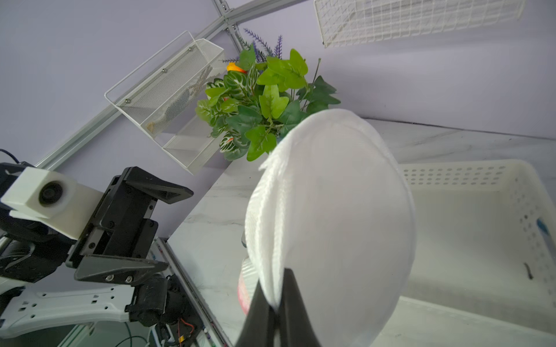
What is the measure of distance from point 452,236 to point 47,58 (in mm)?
971

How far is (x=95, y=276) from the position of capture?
0.185 metres

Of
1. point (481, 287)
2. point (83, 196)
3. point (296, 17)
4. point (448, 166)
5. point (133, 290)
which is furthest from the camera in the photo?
point (296, 17)

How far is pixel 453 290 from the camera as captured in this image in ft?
1.116

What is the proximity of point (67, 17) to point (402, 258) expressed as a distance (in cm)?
78.5

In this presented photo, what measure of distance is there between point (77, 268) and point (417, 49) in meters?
0.664

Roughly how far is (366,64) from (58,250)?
0.712m

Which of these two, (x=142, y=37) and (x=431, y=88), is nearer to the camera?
(x=431, y=88)

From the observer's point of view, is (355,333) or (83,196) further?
(83,196)

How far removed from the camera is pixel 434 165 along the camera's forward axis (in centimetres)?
39.9

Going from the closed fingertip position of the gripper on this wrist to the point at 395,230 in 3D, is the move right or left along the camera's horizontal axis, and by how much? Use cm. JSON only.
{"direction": "right", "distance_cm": 7.6}

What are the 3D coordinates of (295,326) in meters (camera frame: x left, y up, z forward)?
(-0.007, -0.046, 0.061)

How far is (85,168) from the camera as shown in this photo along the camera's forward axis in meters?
0.562

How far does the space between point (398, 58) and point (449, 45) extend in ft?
0.310

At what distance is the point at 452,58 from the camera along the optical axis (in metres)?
0.412

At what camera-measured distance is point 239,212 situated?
66.5 centimetres

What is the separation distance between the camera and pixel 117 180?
0.809 feet

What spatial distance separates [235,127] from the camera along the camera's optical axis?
35.1cm

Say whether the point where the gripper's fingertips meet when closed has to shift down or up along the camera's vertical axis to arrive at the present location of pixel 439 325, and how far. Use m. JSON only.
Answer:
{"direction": "down", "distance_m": 0.193}

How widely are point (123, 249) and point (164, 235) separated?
62.4 cm

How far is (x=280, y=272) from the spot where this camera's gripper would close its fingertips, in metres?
0.028

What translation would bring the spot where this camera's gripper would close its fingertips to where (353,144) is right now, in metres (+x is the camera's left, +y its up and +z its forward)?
(-0.044, 0.064, 0.014)

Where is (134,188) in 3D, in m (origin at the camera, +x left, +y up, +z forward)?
(0.177, -0.022, 0.246)

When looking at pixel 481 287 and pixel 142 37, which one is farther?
pixel 142 37

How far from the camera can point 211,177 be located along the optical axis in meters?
0.859

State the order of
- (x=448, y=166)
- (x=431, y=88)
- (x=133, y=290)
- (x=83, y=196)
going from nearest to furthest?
(x=83, y=196)
(x=448, y=166)
(x=133, y=290)
(x=431, y=88)

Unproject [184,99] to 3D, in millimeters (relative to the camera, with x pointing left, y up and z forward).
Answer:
(264, 189, 568)
